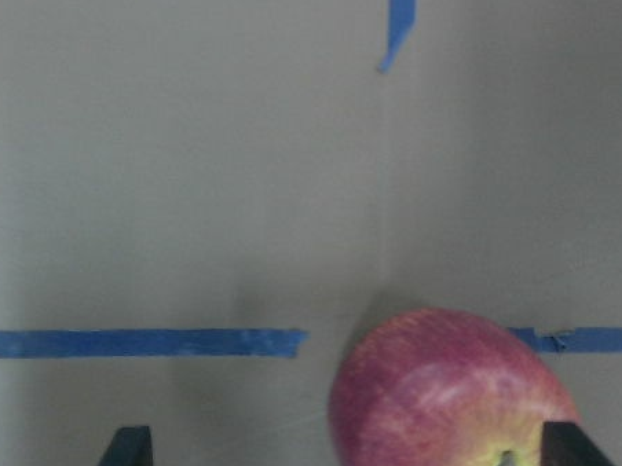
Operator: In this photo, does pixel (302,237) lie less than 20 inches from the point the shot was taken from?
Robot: Yes
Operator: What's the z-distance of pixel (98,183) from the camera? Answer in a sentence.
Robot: Pixel (98,183) sits about 8.8 inches away.
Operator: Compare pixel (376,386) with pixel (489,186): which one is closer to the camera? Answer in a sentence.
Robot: That's pixel (376,386).
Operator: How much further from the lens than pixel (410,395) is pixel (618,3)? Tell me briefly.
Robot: 2.1 inches.
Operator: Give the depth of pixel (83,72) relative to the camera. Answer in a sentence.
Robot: I'd estimate 8.7 inches.
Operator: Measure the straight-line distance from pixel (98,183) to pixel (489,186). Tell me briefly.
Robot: Just about 5.6 inches.
